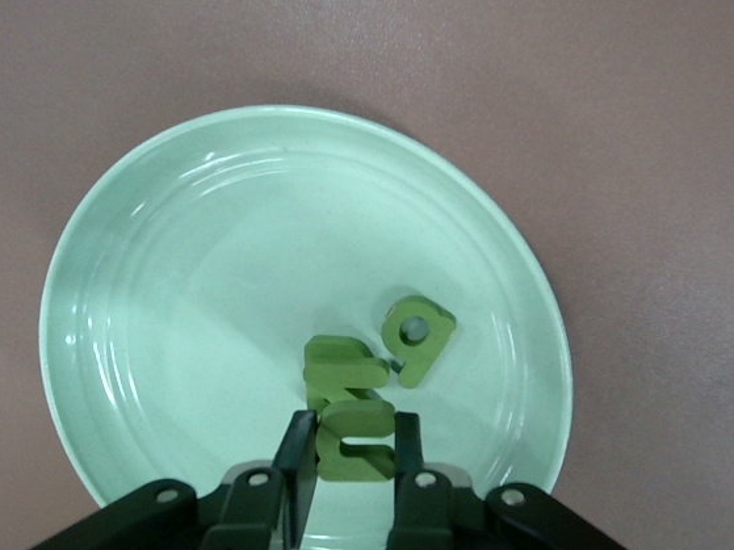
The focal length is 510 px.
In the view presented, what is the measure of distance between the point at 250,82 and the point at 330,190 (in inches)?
2.00

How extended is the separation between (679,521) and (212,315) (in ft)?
0.67

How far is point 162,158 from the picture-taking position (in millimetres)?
180

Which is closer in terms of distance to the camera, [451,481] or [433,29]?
[451,481]

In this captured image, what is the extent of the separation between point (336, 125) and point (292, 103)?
0.04 metres

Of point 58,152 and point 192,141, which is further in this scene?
point 58,152

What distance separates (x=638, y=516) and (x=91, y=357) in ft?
0.76

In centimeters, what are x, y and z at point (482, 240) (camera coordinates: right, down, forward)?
(4.0, -1.2, 17.4)

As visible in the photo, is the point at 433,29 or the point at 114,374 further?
the point at 114,374

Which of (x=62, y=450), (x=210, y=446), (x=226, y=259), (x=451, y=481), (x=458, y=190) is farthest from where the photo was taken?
(x=62, y=450)

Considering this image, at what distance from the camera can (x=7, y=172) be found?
217mm

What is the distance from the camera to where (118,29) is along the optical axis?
0.636 ft

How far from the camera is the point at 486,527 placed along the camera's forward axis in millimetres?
108

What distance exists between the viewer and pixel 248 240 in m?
0.20

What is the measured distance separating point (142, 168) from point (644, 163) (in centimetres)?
17.5

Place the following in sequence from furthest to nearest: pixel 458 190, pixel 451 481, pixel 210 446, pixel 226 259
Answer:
pixel 210 446 → pixel 226 259 → pixel 458 190 → pixel 451 481

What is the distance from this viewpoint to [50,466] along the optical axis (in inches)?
9.84

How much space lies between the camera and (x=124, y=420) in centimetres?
22.1

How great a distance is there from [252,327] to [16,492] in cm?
16.1

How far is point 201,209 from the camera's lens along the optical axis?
0.20 m

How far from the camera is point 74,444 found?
0.687 feet

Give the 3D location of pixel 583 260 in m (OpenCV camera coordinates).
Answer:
(0.079, -0.005, 0.182)

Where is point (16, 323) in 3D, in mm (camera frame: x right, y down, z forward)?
(-158, 22, 234)
